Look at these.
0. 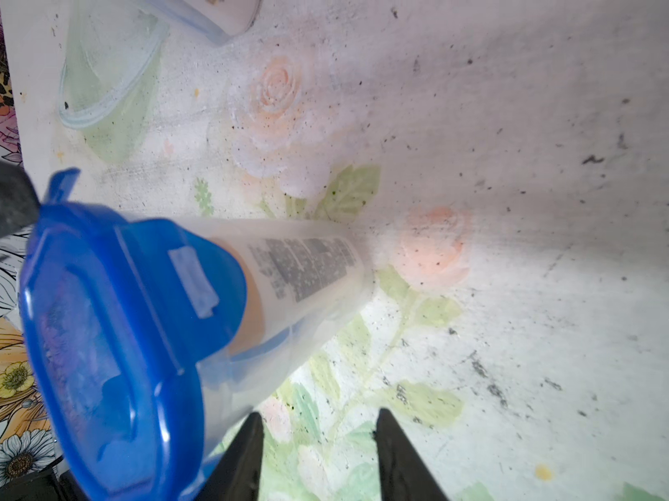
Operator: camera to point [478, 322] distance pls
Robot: approximately 171 mm
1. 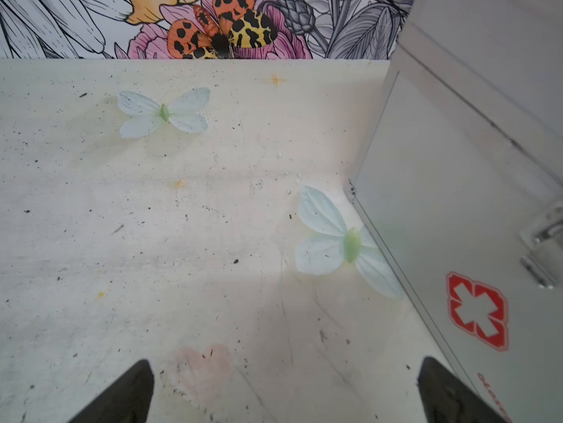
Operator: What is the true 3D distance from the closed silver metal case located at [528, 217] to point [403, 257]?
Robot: approximately 90 mm
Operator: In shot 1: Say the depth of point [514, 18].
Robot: approximately 99 mm
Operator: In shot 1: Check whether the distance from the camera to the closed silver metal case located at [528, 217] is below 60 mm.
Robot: no
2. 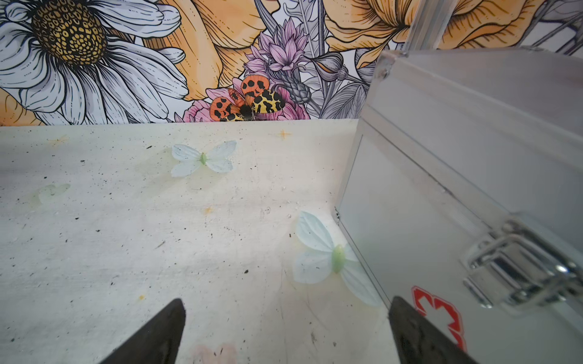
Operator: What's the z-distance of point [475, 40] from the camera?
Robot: approximately 352 mm
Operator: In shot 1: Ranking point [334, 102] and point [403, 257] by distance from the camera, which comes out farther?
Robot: point [334, 102]
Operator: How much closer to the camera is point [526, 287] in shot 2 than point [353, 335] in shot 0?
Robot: 127 mm
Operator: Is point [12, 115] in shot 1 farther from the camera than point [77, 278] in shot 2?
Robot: yes
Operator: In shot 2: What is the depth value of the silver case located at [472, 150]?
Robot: approximately 96 mm
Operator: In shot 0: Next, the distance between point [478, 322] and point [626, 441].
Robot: approximately 83 mm
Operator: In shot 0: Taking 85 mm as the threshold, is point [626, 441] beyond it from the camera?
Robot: yes
